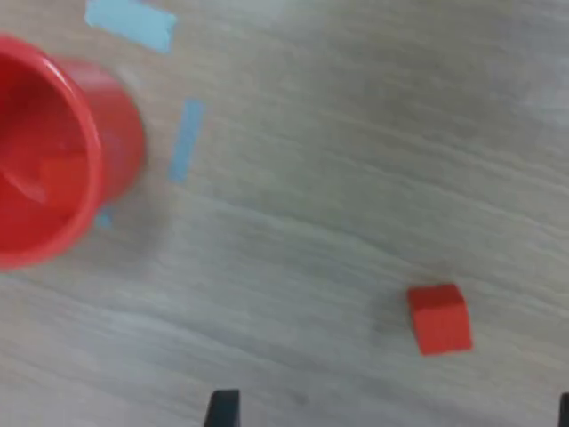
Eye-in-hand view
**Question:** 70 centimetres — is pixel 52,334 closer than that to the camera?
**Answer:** yes

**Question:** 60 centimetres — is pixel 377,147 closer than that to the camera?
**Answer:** yes

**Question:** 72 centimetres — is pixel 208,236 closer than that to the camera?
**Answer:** yes

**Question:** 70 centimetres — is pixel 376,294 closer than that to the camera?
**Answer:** yes

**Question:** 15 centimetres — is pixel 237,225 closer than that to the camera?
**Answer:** no

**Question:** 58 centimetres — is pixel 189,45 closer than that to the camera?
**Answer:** yes

